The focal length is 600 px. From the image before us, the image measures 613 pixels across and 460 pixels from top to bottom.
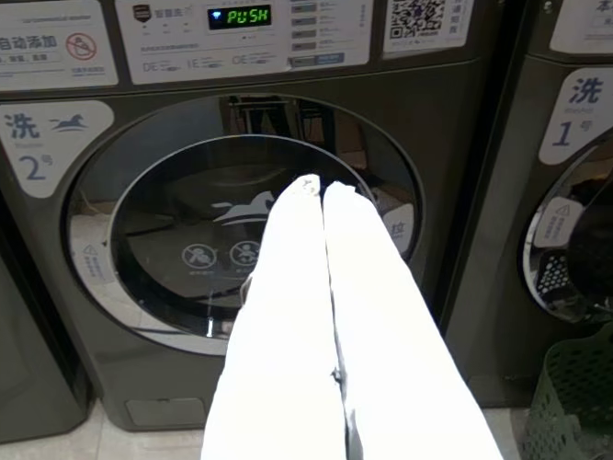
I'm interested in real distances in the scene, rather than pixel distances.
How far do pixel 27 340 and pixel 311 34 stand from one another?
74.6 cm

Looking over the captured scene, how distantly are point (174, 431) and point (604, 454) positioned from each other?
0.895m

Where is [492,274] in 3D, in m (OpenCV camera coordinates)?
(0.306, 0.074, 1.030)

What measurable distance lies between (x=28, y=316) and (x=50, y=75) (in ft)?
1.687

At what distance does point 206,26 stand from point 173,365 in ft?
2.190

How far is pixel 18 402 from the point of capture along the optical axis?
1.156 m

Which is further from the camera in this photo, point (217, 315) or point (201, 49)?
point (217, 315)

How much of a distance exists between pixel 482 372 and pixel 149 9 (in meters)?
0.955

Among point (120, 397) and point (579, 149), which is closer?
point (579, 149)

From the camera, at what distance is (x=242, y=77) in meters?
0.713

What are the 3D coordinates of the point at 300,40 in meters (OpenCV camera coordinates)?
(-0.009, -0.216, 0.691)

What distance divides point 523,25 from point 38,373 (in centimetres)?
99.7

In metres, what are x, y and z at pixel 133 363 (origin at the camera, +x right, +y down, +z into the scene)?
(-0.324, 0.248, 1.098)

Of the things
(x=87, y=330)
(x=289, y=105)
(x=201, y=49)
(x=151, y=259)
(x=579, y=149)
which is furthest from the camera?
(x=87, y=330)

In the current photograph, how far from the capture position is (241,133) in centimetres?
78.3

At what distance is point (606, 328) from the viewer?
110.8cm

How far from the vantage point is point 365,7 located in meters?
0.680

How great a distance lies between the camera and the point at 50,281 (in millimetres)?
939

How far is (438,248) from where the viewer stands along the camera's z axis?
1.019 metres

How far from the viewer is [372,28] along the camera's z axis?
0.701 metres

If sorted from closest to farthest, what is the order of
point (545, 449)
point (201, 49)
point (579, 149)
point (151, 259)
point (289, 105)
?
point (201, 49) → point (289, 105) → point (579, 149) → point (151, 259) → point (545, 449)

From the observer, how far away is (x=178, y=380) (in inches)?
45.01

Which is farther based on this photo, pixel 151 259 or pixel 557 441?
pixel 557 441
